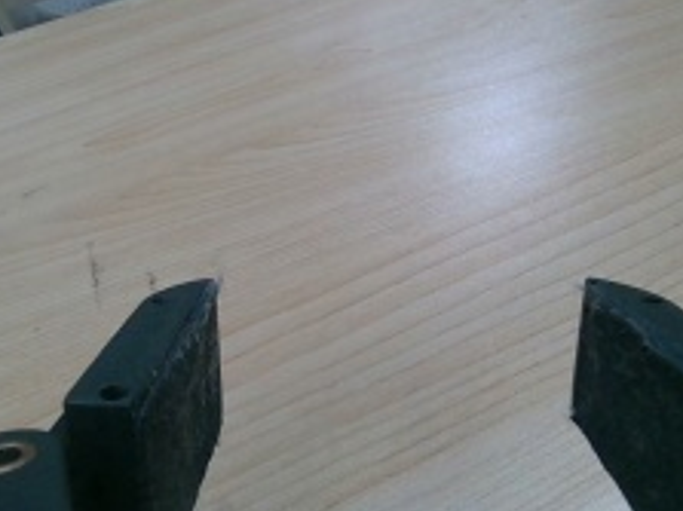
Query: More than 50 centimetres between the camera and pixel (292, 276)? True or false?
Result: False.
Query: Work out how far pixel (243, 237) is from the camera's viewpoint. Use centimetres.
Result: 26.7 centimetres.
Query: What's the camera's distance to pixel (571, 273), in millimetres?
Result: 229 millimetres.
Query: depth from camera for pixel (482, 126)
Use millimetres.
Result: 300 millimetres.
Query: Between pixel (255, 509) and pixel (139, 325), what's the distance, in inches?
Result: 4.4 inches.
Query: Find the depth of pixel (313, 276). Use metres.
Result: 0.245 metres.
